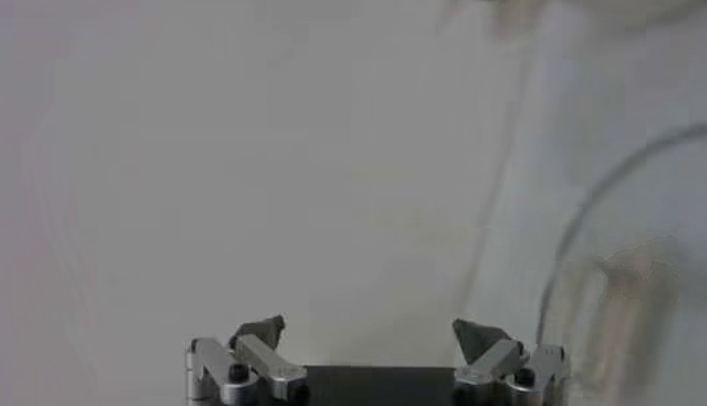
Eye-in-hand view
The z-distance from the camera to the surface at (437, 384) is 16.0 cm.
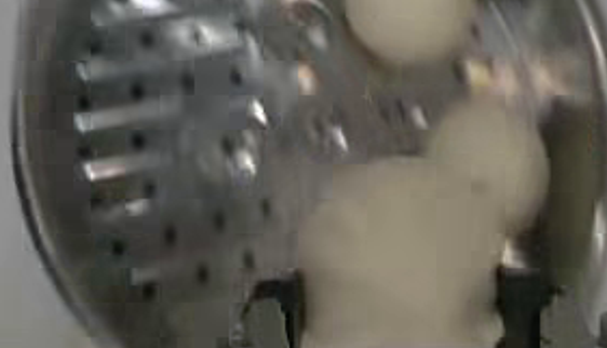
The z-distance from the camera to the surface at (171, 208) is 34.9 cm.
